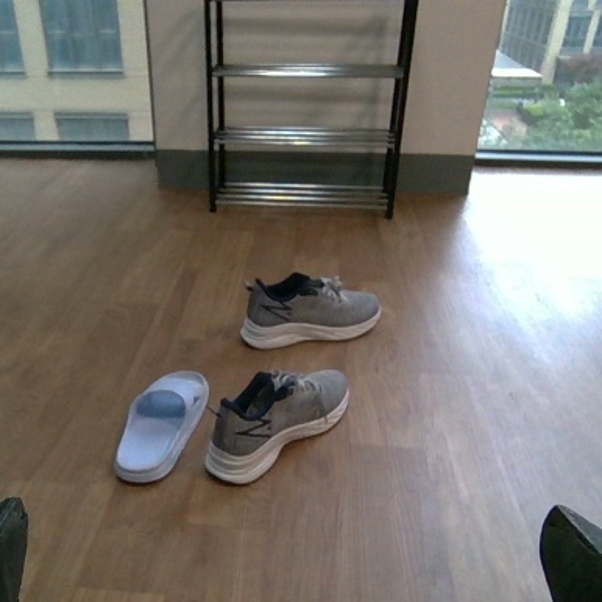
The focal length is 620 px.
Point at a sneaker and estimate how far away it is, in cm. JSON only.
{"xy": [284, 406], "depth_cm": 89.0}
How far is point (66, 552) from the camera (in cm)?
74.1
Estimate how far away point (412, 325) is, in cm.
121.8
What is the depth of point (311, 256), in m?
1.513
